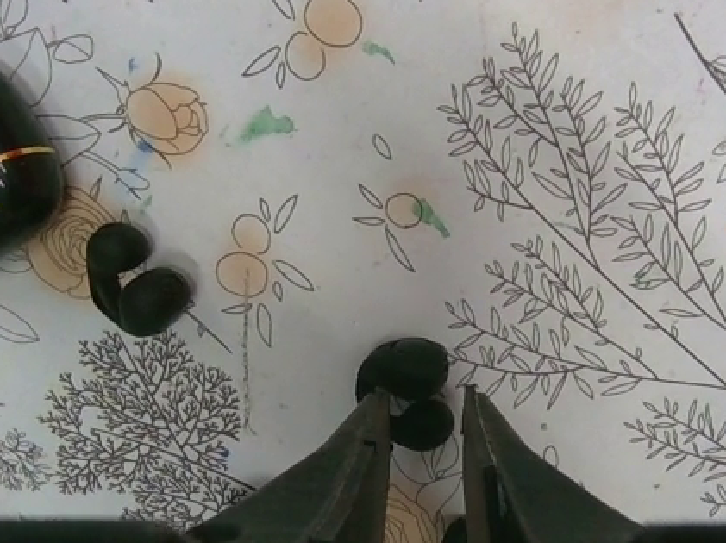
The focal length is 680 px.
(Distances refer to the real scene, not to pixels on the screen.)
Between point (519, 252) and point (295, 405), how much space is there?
67 millimetres

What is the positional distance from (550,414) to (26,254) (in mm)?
134

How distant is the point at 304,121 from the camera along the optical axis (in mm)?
155

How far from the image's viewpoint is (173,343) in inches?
6.80

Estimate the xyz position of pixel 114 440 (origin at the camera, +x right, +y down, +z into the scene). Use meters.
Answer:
(-0.065, 0.045, 0.182)

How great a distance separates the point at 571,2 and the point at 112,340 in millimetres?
133

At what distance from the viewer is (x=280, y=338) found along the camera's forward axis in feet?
0.55

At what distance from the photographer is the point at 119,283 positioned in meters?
0.17

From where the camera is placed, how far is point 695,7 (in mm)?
134

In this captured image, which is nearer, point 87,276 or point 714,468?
point 714,468

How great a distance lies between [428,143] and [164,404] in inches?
3.69

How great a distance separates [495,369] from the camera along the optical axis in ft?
0.52

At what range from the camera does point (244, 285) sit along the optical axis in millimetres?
166

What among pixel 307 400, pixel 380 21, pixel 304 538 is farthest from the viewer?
pixel 307 400

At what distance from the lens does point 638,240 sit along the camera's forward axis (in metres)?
0.14

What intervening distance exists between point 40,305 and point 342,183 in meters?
0.08

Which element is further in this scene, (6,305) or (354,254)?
(6,305)

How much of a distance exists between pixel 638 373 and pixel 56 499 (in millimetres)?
158

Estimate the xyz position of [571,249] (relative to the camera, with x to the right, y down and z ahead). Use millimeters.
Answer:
(47, -5, 149)

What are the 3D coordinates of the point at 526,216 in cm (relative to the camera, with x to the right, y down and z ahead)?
(3.7, -1.2, 14.9)

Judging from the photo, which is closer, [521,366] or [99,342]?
[521,366]

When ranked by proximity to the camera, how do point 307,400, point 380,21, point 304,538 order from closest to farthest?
point 304,538 → point 380,21 → point 307,400

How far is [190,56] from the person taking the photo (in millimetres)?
157
